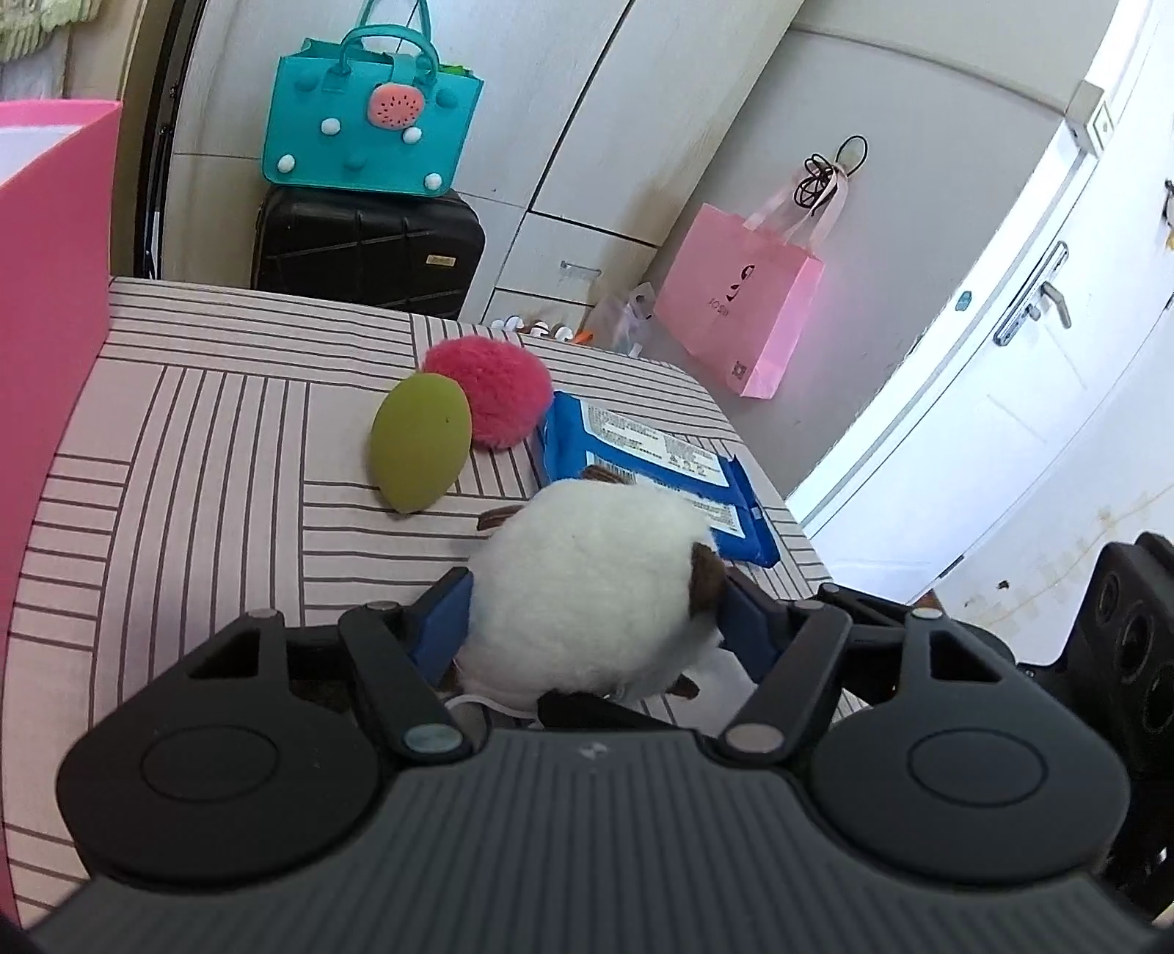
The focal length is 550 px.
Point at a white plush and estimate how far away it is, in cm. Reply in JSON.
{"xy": [580, 584], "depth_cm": 14.4}
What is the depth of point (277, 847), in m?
0.035
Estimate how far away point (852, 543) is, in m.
1.035
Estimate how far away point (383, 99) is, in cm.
57.4
